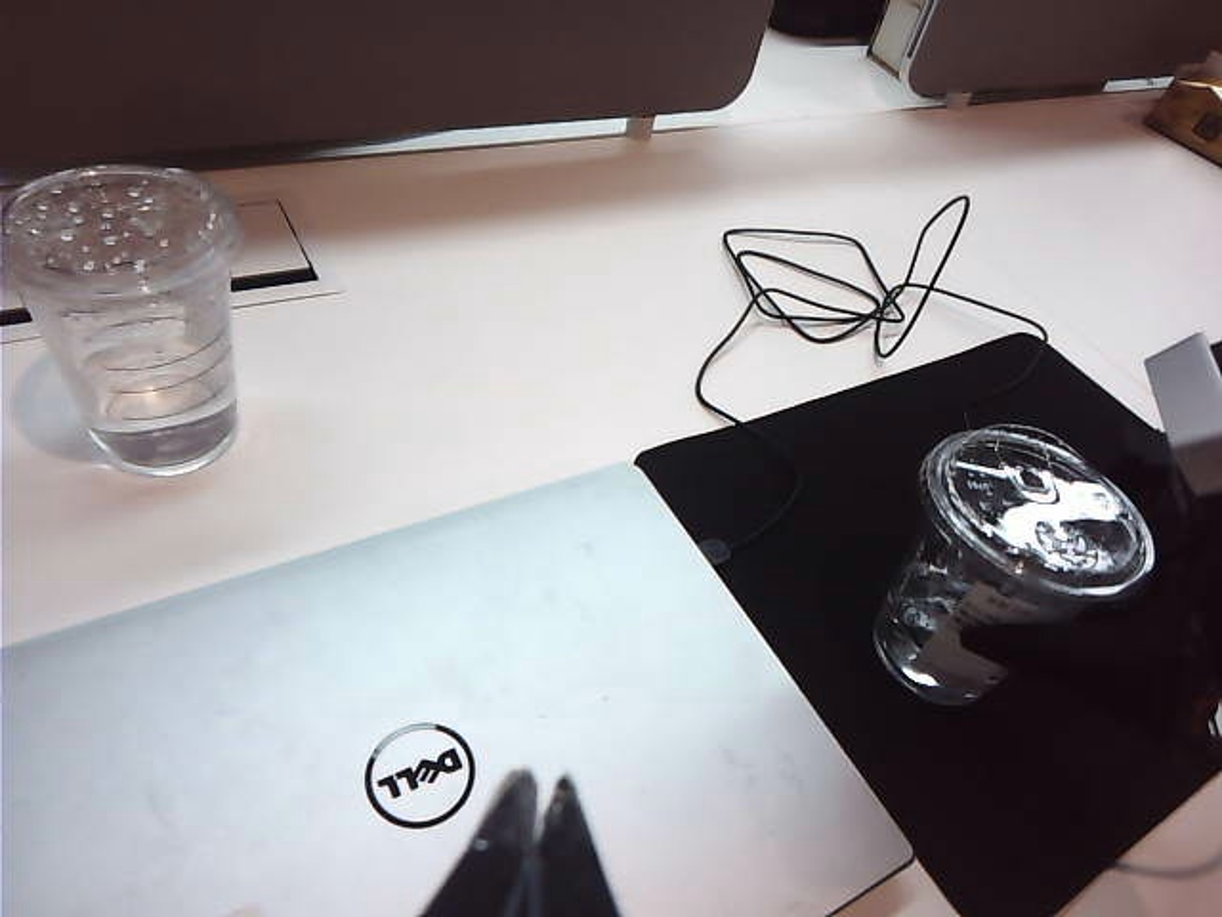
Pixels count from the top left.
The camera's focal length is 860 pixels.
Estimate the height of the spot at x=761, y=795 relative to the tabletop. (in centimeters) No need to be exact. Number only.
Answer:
2
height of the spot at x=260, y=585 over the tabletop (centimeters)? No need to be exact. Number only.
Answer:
2
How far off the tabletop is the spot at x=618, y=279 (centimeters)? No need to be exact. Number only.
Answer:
0
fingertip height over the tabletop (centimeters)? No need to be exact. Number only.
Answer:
26
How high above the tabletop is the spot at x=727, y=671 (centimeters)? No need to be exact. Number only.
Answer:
2
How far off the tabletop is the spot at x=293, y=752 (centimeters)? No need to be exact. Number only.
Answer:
2
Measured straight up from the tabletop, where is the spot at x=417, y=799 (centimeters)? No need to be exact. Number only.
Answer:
2
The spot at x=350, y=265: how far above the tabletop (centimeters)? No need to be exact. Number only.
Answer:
0
